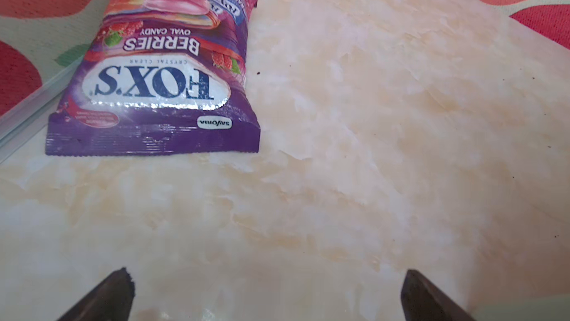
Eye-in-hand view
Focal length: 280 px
The gap between the jaw tips and the candy bag at pixel 157,74 is about 140 millimeters.
